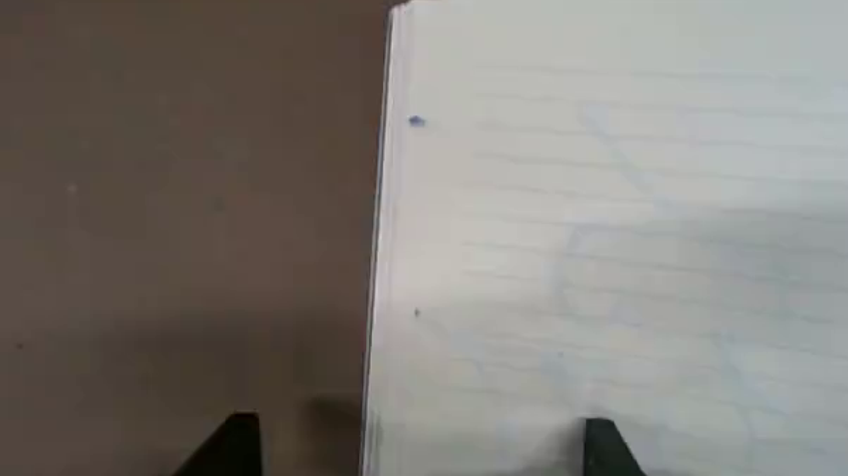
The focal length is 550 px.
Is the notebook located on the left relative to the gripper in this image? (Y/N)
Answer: N
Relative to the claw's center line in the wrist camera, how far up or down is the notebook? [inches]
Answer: Up: 2.3 inches
